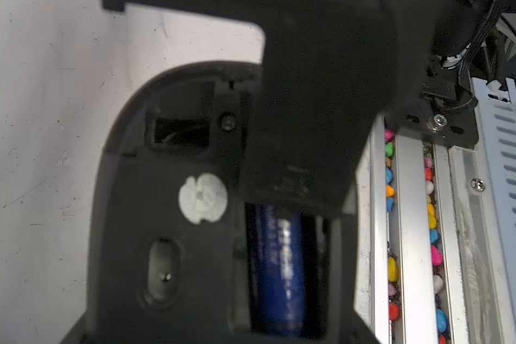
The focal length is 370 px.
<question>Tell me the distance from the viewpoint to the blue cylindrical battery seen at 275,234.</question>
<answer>About 0.076 m.</answer>
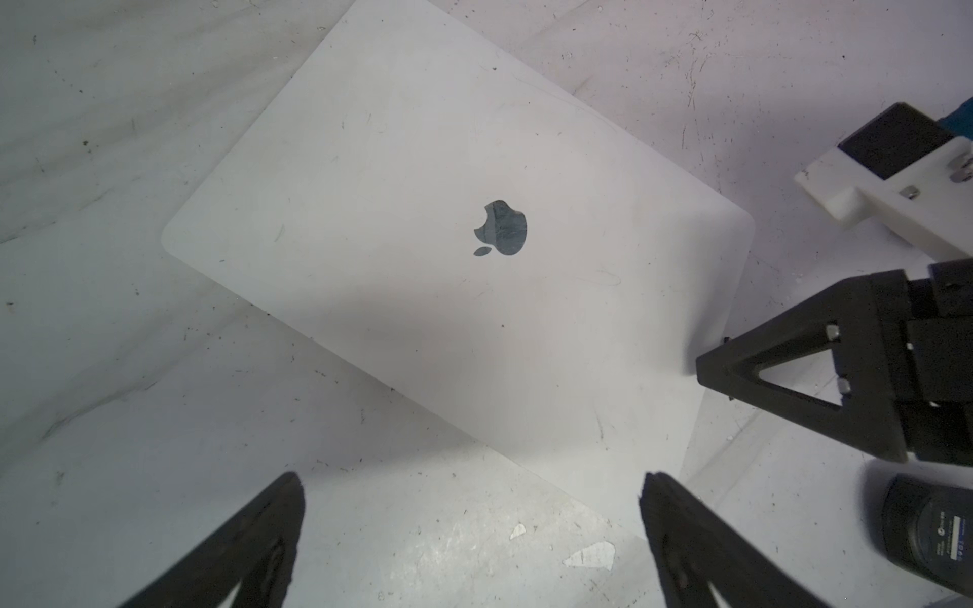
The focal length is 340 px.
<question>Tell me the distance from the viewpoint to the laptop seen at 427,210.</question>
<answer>About 0.200 m.</answer>
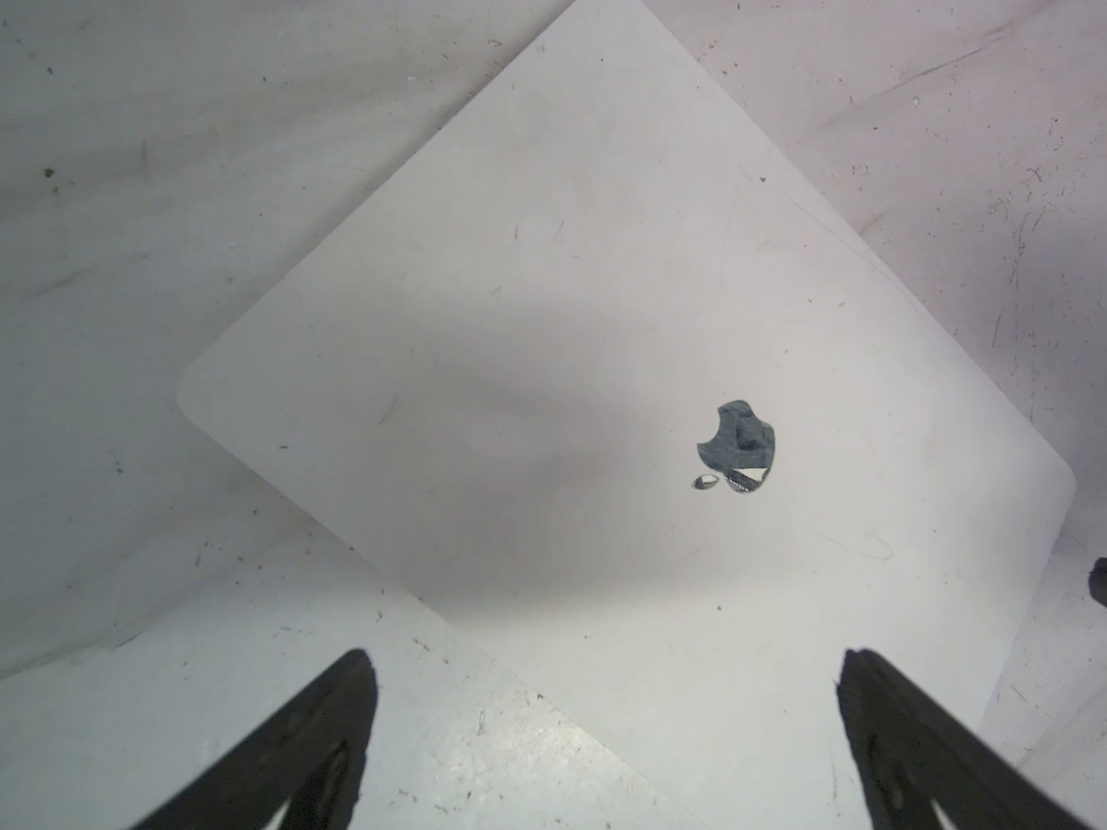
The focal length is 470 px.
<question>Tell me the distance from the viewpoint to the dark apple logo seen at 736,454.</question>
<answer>About 0.178 m.</answer>
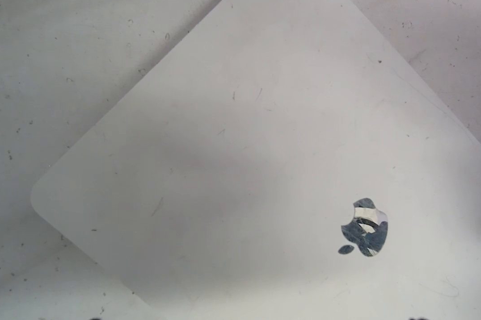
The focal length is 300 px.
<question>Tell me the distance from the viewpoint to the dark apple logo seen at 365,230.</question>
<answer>About 0.185 m.</answer>
